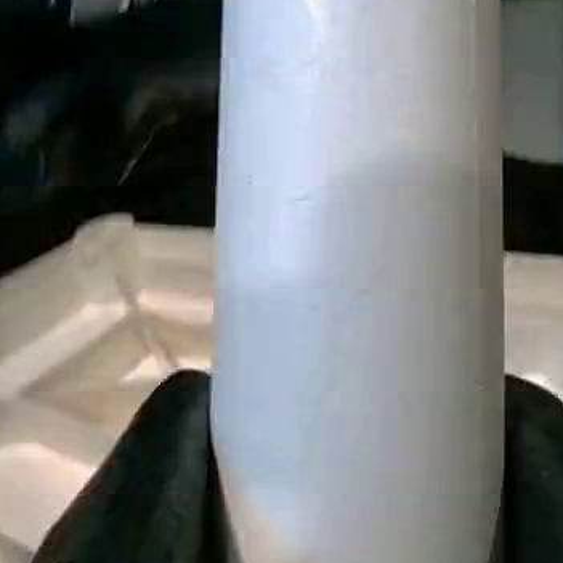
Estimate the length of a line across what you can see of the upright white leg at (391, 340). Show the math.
True span ≈ 3.8 cm
Opposite edges: (215, 340), (502, 340)
Span in the image = 502 - 215 = 287 px
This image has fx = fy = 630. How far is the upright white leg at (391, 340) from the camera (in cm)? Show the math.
Distance from the camera = focal length · true span / span in the image = 630 · 3.8 / 287 = 8.3 cm
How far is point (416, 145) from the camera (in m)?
0.08
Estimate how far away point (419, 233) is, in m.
0.08
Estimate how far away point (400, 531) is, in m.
0.08
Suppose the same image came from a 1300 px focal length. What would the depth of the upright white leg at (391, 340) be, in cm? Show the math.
Distance from the camera = focal length · true span / span in the image = 1300 · 3.8 / 287 = 17.2 cm
